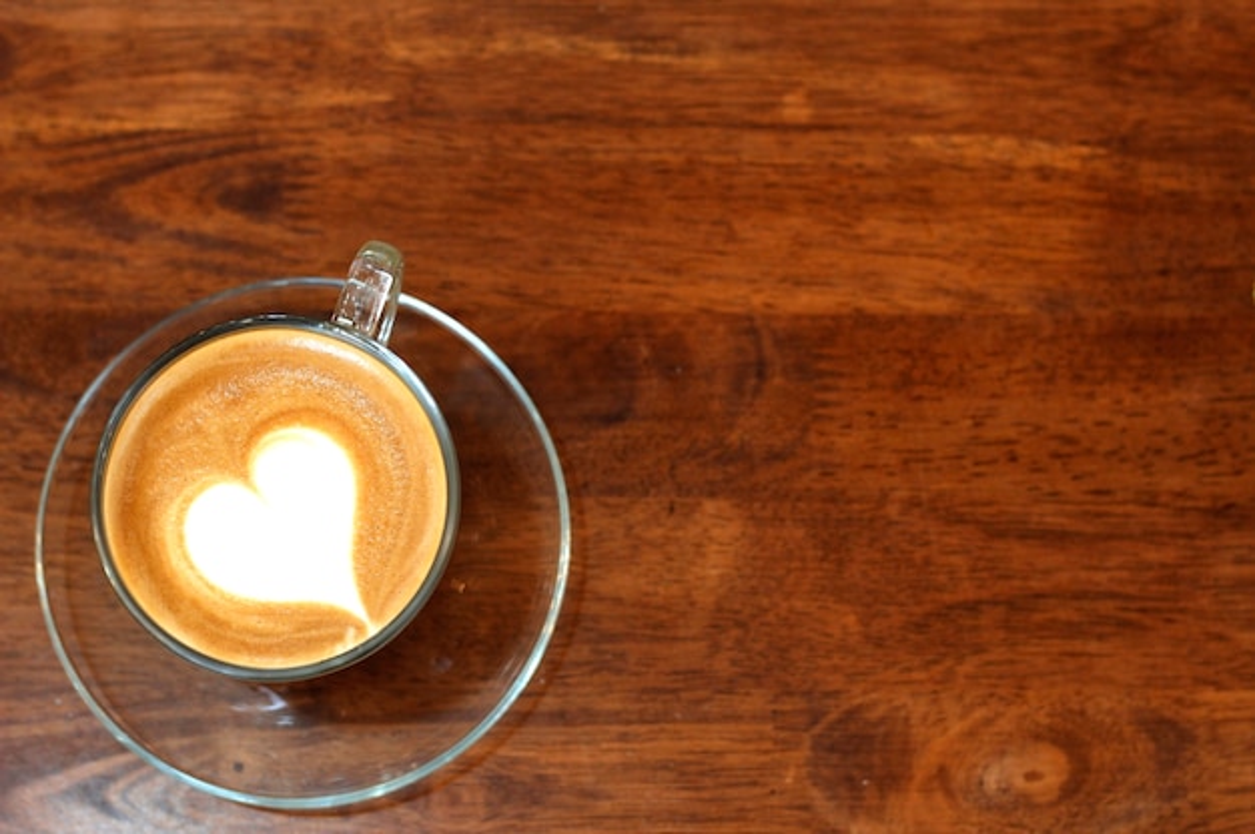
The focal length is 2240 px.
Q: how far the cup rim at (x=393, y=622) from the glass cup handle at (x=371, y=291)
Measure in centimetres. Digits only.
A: 8
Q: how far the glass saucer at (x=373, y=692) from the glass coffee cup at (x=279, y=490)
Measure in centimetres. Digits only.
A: 6
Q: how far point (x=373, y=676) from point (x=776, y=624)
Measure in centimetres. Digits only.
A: 10
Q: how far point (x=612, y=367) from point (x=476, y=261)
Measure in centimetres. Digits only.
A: 4
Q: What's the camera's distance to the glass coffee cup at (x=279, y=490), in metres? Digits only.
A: 0.54
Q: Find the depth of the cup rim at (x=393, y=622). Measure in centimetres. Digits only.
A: 54
